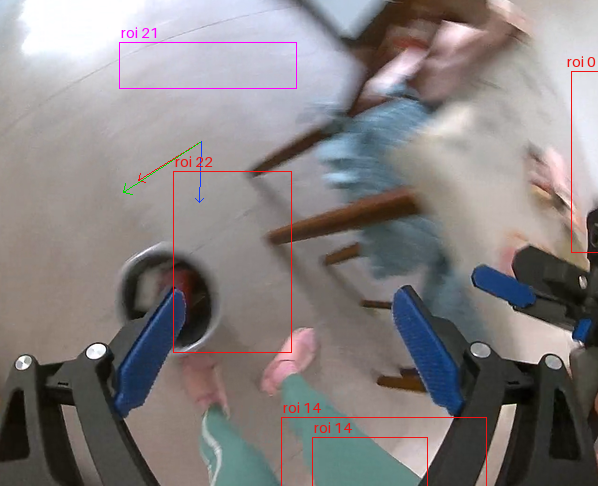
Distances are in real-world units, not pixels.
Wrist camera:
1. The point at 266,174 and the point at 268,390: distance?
70.2 cm
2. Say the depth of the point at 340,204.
105.7 cm
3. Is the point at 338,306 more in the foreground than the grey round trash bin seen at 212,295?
No
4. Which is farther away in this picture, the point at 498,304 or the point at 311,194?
The point at 311,194
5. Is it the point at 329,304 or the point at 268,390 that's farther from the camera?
The point at 329,304
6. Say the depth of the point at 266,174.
95.3 cm
